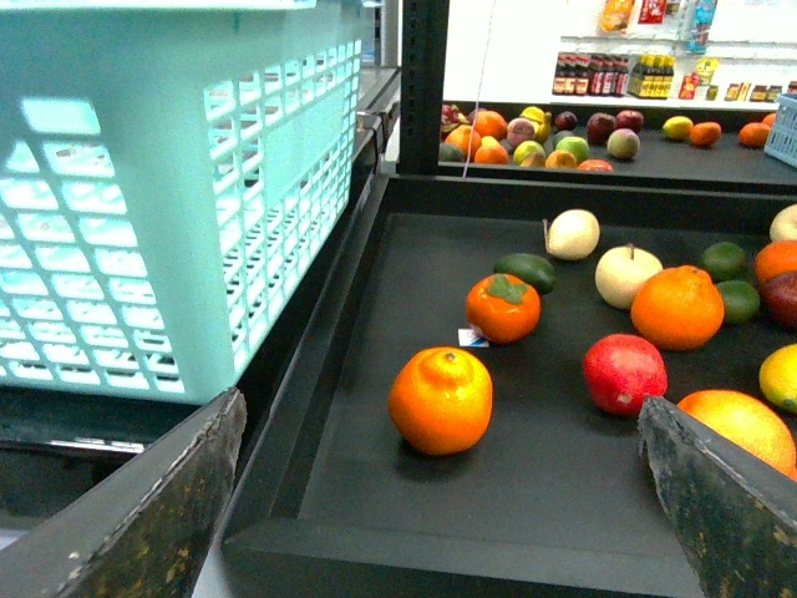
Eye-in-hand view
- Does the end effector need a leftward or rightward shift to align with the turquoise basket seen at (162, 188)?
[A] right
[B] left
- [B]
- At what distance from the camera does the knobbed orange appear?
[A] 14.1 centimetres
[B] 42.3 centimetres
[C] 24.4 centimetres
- [B]
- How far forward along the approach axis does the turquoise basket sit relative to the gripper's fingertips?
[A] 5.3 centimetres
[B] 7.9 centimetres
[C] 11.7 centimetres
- [C]
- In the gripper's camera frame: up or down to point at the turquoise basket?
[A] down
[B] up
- [B]
